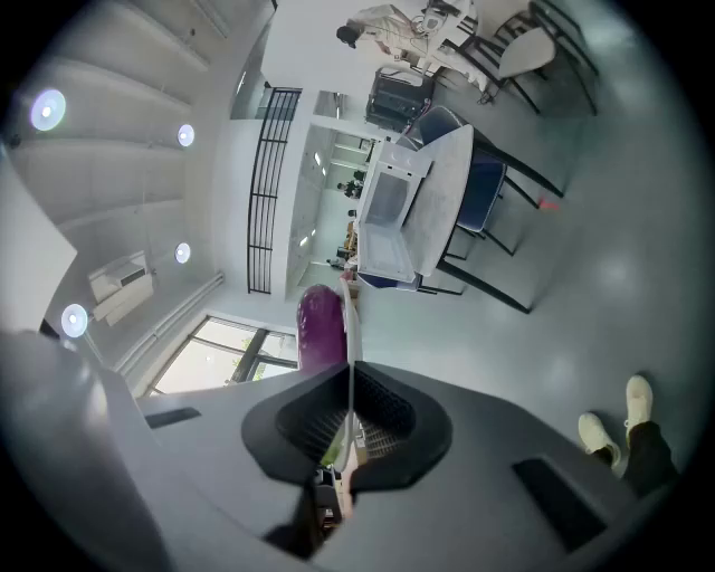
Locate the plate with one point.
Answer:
(349,334)

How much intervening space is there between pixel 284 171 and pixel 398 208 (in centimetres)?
411.4

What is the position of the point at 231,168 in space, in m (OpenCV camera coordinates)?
(-3.294, -3.046, 3.335)

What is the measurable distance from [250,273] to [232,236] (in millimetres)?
1237

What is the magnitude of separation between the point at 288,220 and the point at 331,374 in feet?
15.630

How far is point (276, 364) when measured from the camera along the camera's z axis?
3.543 m

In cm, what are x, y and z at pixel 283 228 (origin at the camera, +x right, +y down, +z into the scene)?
(-198.5, -148.8, 423.9)

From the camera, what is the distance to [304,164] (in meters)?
3.734

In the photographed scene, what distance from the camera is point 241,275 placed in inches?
188.78

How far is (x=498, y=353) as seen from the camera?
0.789 m

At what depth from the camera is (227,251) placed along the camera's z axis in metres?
4.382

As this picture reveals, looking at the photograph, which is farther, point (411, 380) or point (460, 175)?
point (460, 175)

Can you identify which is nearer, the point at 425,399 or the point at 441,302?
the point at 425,399

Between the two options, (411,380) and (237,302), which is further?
(237,302)

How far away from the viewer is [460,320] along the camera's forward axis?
1.186 m

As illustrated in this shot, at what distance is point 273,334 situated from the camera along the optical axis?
14.212 feet

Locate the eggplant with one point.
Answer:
(320, 325)

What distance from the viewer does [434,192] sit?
63.5 cm

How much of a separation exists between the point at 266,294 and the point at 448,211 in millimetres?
5662
